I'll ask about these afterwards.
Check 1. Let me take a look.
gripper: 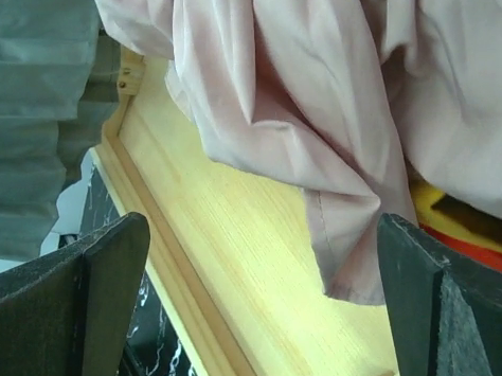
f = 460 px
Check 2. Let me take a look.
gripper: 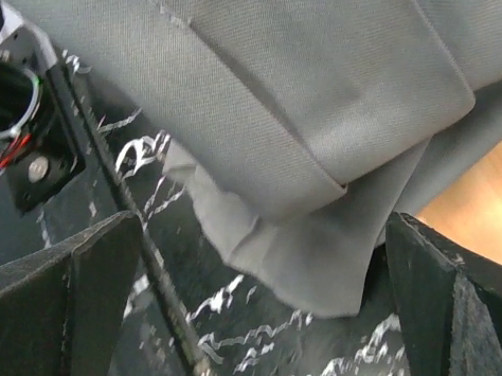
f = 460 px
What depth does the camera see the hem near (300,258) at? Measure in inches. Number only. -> 10.3
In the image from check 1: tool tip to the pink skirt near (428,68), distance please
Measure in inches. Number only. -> 3.3
